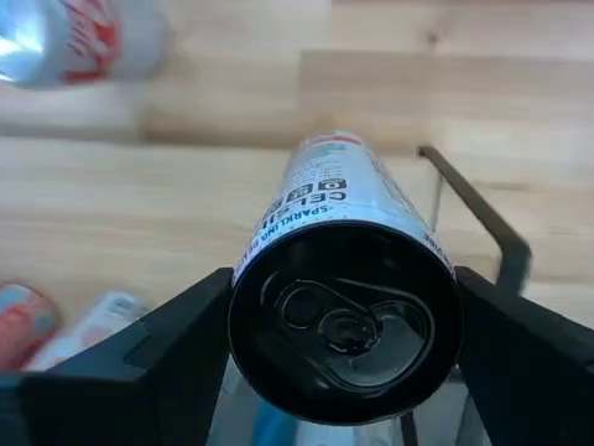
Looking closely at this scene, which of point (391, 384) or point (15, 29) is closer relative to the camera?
point (391, 384)

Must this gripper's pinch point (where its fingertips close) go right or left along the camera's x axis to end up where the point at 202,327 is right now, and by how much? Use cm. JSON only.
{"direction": "left", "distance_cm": 3.1}

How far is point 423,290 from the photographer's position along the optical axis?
0.290ft

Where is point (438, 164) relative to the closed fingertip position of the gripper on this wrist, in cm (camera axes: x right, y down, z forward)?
(8.4, -5.9, 16.4)

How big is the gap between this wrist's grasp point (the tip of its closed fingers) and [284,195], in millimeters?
32

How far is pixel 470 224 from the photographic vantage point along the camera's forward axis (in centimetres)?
33.3

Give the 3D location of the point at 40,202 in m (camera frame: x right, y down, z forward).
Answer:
(-0.205, -0.016, 0.323)

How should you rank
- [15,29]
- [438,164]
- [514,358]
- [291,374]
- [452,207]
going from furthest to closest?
[452,207], [438,164], [15,29], [291,374], [514,358]

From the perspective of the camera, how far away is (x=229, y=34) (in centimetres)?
29.8

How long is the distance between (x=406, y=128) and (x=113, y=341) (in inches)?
11.21

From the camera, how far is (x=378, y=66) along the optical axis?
0.295 meters

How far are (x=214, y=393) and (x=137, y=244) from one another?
264 mm

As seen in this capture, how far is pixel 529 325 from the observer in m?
0.070

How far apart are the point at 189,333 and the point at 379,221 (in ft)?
0.146

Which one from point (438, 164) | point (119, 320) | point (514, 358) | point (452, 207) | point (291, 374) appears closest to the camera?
point (514, 358)

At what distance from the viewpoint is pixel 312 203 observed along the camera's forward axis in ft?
0.317

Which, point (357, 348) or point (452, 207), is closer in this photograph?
point (357, 348)

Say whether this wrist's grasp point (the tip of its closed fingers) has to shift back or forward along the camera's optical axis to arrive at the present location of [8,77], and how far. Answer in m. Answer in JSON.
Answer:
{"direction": "forward", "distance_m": 0.091}

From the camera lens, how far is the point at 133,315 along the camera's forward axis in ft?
1.030

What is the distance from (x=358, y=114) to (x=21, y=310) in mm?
308

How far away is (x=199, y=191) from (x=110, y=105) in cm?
11.2

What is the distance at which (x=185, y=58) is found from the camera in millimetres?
309

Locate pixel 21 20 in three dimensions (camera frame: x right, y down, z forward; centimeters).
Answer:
(-12.8, -9.4, 18.8)

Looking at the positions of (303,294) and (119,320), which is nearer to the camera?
(303,294)

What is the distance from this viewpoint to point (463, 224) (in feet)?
1.095

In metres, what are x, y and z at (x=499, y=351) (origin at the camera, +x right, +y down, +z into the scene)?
(0.040, 0.025, 0.077)
